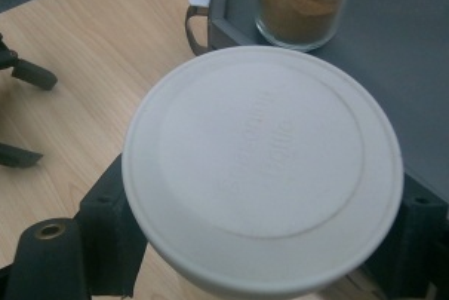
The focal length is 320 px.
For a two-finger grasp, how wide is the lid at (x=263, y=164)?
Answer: Somewhere near 6.2 cm.
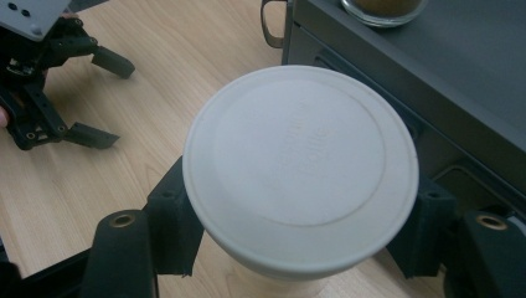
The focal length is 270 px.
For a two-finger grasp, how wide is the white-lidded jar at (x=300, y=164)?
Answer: Somewhere near 6.3 cm.
